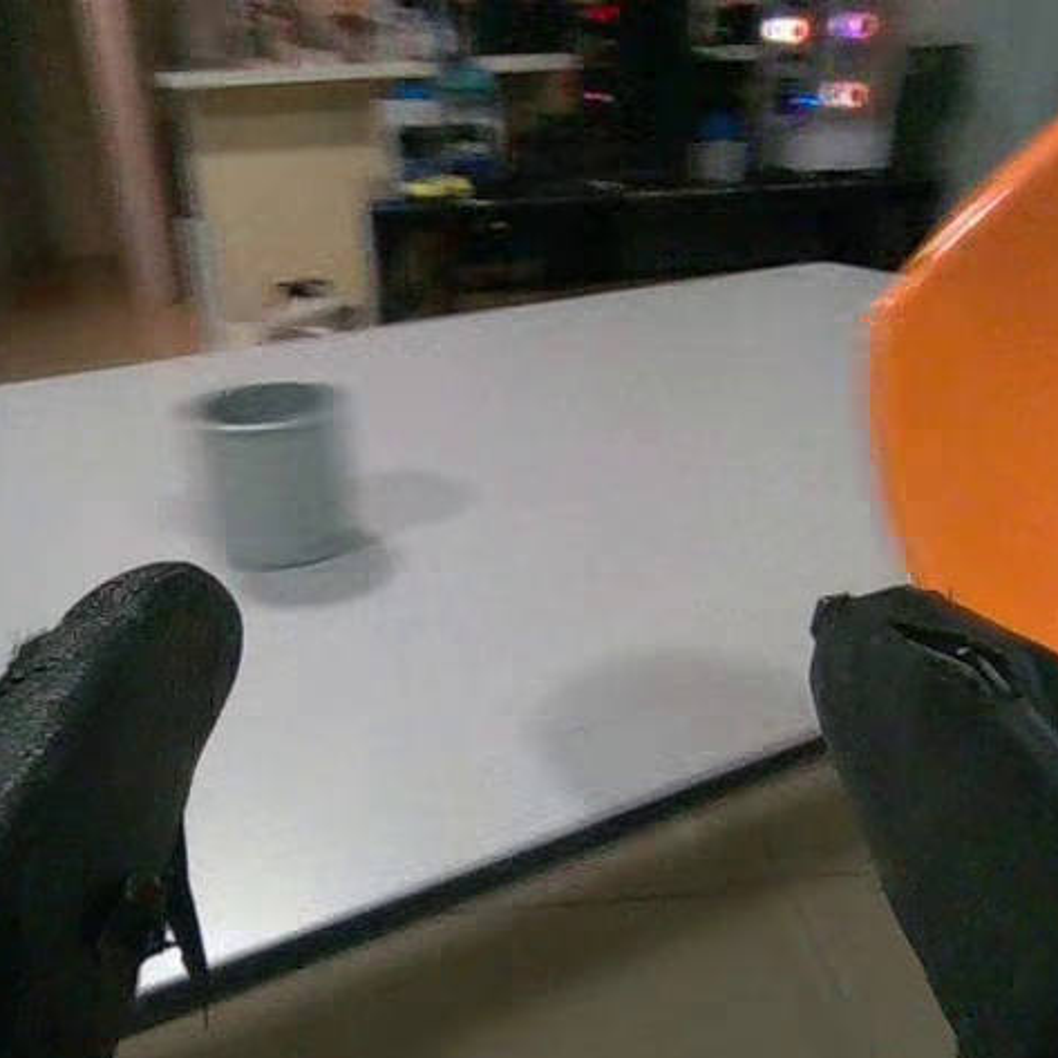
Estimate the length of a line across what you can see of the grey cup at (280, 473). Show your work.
Physical span ≈ 6.4 cm
Endpoints: (211, 483), (347, 465)
Apparent span = √((347 - 211)² + (483 - 465)²) = 137 px
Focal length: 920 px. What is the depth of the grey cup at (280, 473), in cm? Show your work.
Depth = focal length · physical span / apparent span = 920 · 6.4 / 137 = 43.0 cm
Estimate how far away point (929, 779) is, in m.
0.078
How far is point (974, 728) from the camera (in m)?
0.072
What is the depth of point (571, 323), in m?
0.896
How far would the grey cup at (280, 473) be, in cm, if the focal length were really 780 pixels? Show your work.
Depth = focal length · physical span / apparent span = 780 · 6.4 / 137 = 36.4 cm
